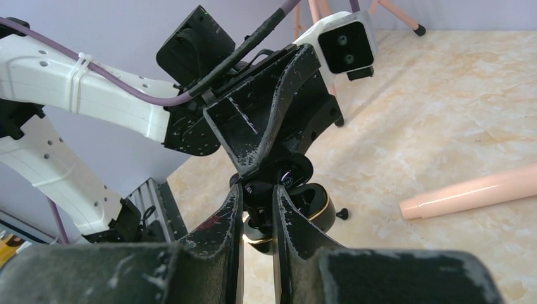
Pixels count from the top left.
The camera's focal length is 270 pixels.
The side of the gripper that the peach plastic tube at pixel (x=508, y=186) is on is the right.
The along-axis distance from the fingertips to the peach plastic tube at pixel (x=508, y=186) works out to 3 in.
